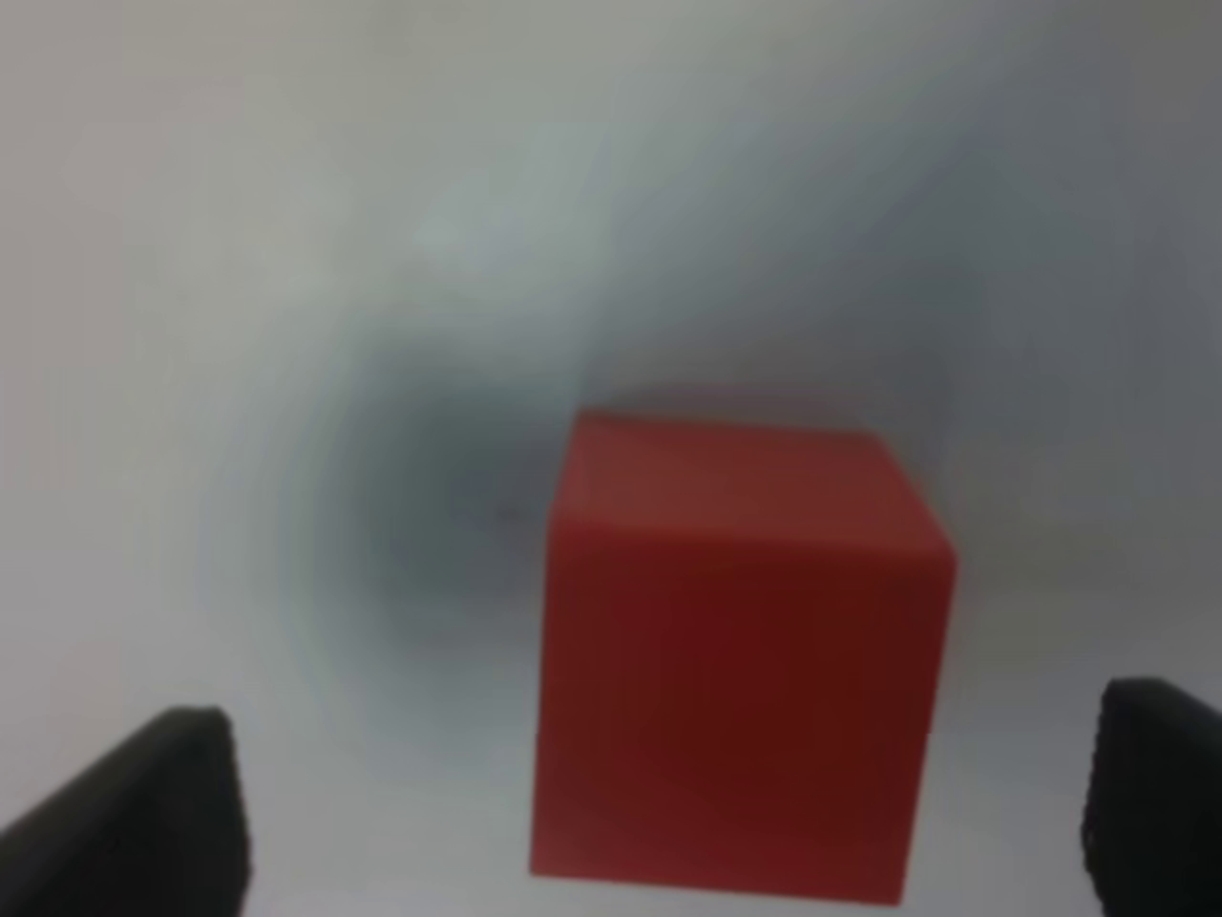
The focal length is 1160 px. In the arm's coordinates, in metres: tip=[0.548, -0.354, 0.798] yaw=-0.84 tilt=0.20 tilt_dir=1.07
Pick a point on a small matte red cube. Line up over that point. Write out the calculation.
Small matte red cube: pixel (734, 661)
Spot straight below the gripper: (639, 749)
Gap right in the image ≈ 0.009 m
Gap up in the image ≈ 0.010 m
Image right, in the arm's axes = (cos(yaw), sin(yaw)) = (cos(-0.84), sin(-0.84)) = (0.667, -0.745)
Image up, in the arm's axes = (-sin(yaw), cos(yaw)) = (0.745, 0.667)
Move = gap right · image right + gap up · image up = 0.009 · (0.667, -0.745) + 0.010 · (0.745, 0.667) = (0.013, 0.000) m
Goal = tip + move = (0.548, -0.354) + (0.013, 0.000) = (0.561, -0.354) m
Distance to move = √(0.013² + 0.000²) = 0.013 m
Lined up before the move (within 0.02 m)? 0.013 < 0.02, so yes
